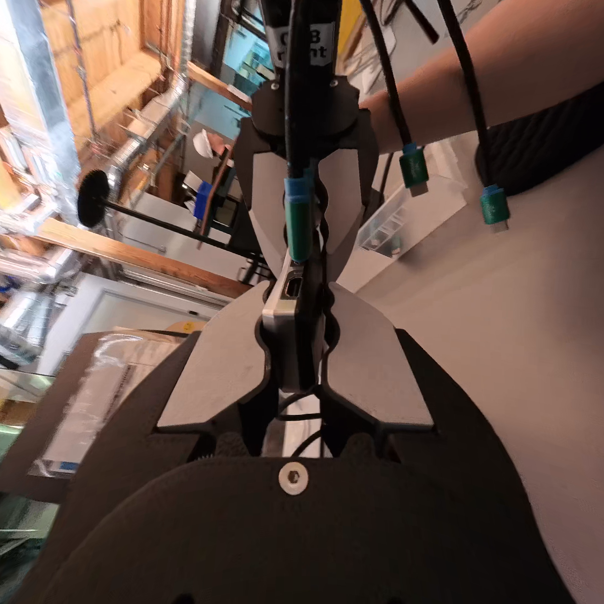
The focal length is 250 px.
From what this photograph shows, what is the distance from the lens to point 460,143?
39.7cm

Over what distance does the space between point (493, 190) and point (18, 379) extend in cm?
373.6

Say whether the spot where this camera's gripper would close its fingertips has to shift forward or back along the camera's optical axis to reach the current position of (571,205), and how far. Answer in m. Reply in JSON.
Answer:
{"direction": "forward", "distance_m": 0.094}

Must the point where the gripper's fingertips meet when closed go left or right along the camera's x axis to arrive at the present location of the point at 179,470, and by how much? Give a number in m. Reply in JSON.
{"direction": "left", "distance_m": 0.024}

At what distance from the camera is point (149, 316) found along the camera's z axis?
3.936 metres

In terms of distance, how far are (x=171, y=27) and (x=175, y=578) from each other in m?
7.107

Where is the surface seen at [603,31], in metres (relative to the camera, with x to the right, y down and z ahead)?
(0.211, -0.189, 0.178)

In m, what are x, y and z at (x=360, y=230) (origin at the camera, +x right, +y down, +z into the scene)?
(0.089, -0.108, 0.385)

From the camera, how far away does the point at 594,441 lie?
0.591ft

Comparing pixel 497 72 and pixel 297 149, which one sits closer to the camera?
pixel 297 149

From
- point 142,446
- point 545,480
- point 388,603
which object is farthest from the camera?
point 545,480

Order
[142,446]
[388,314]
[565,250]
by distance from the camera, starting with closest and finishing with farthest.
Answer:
[142,446], [565,250], [388,314]

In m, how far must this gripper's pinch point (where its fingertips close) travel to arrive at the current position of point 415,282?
0.303

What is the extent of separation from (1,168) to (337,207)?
11.396ft

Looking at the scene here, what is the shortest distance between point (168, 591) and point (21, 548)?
24.061ft

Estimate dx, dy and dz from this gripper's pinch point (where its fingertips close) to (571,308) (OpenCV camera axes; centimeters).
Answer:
(22.8, 1.5, 7.0)

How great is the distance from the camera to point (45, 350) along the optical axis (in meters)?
3.122

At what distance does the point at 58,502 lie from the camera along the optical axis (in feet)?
1.218

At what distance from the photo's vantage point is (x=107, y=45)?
381.1 centimetres

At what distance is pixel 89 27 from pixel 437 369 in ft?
18.692

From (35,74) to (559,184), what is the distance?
3.153 metres

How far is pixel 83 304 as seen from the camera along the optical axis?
3.538 meters

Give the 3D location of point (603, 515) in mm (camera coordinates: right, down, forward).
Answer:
(199, 140, 167)

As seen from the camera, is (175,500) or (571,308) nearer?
(175,500)

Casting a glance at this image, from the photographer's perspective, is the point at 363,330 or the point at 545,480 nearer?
the point at 363,330

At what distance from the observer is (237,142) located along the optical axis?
17.1 cm

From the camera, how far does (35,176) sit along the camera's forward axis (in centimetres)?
225.0
